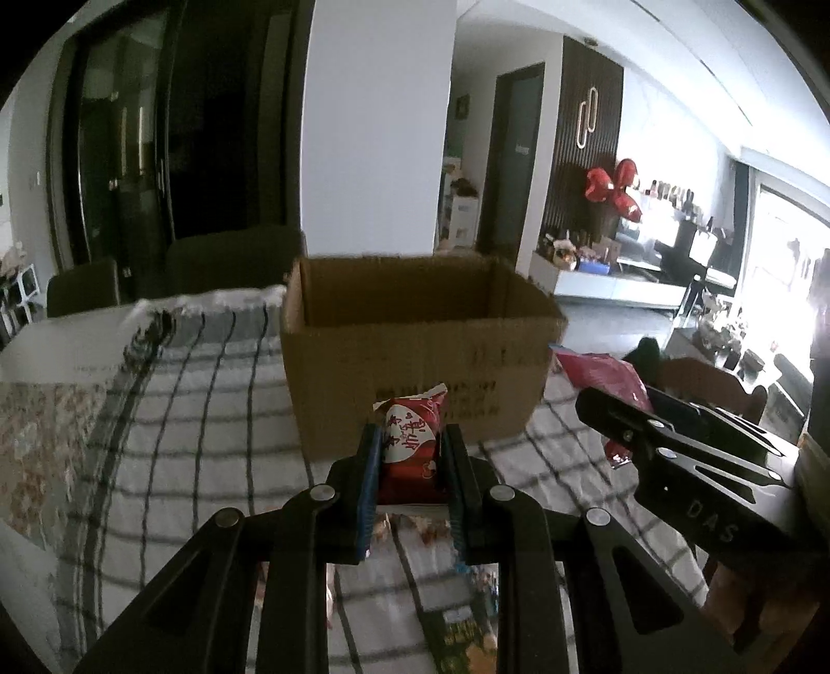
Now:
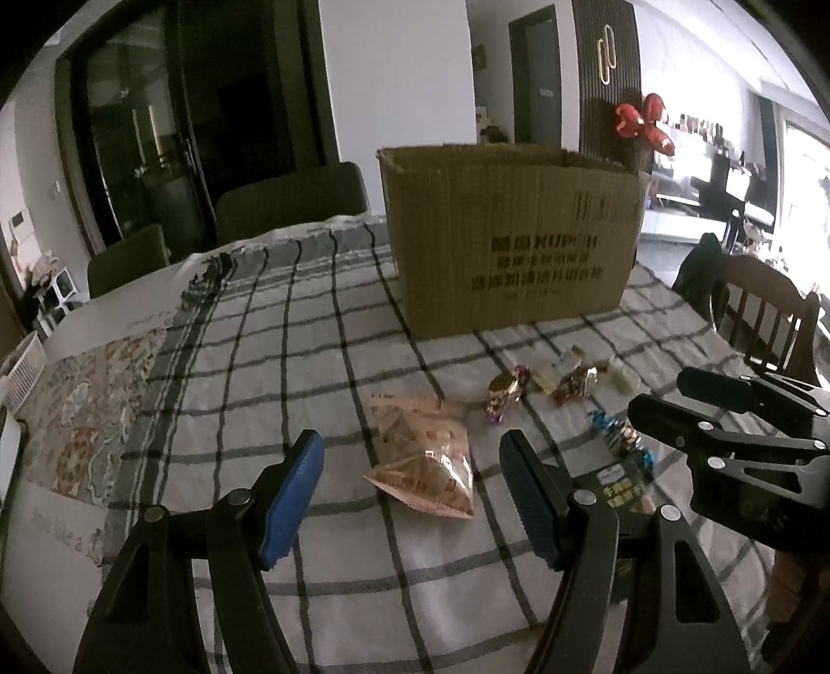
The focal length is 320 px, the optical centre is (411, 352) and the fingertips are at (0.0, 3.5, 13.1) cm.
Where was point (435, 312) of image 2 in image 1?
[324, 441]
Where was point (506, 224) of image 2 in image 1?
[391, 377]
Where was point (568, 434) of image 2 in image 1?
[429, 571]
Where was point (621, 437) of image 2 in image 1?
[477, 582]
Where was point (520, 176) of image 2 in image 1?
[408, 337]
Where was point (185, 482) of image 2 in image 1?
[118, 555]
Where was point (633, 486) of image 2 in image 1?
[478, 626]
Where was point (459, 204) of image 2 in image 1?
[342, 363]
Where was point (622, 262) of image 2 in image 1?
[525, 397]
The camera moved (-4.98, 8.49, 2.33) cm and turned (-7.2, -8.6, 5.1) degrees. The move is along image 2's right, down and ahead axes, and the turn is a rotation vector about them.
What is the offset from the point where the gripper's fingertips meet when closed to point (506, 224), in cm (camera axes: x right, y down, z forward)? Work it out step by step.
Same point in image 1: (391, 377)
Lens distortion: too large to triangulate
Depth by eye: about 21.8 cm
Right of the camera: about 7.1 cm
Down from the camera: about -9.6 cm
From the fingertips = (right, down, depth) - fingertips = (7.1, -9.6, 21.8) - (0.0, 3.5, 13.1) = (7.1, -13.1, 8.7) cm
Is that point where the fingertips would close? no
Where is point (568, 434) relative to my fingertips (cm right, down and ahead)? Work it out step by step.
Same point in image 1: (429, 571)
Lens distortion: too large to triangulate
Depth by eye: about 20.2 cm
Right of the camera: about 11.1 cm
Down from the camera: about 5.8 cm
From the fingertips = (right, down, depth) - fingertips = (11.1, 5.8, 20.2) - (0.0, 3.5, 13.1) = (11.1, 2.3, 7.1) cm
Is that point where the fingertips would close? no
